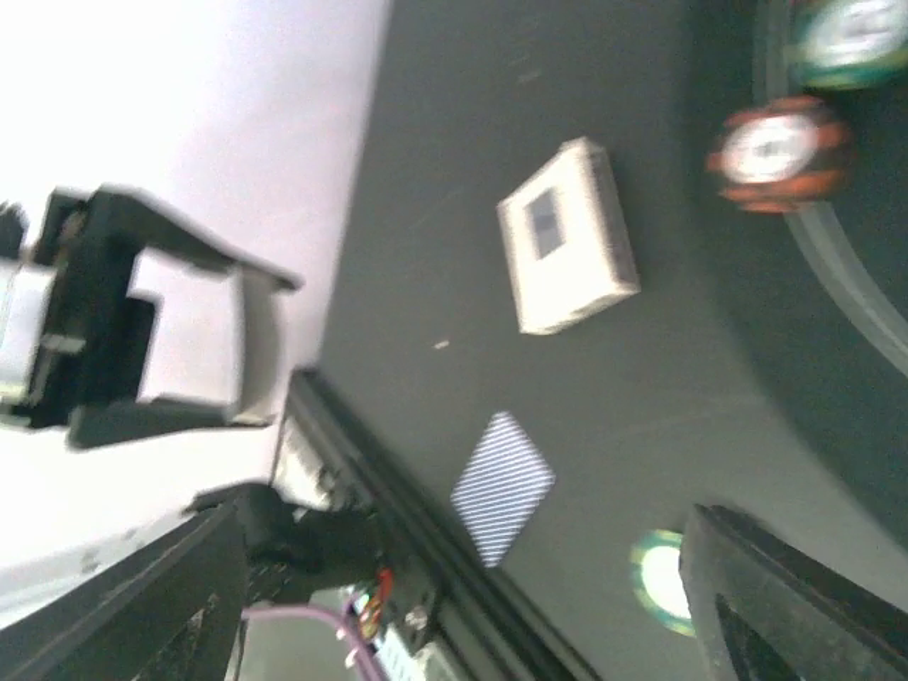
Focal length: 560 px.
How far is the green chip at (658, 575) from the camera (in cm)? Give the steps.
Physical size: about 3.8 cm
Edge pixels: (653, 531), (665, 626)
Size in pixels = sqrt((665 - 653)^2 + (626 - 531)^2) = 96 px
Depth = focal length * physical size / size in pixels = 560 * 3.8 / 96 = 22.2 cm
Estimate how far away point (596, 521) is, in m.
0.29
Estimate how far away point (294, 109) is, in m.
0.63
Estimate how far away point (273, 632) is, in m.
0.68
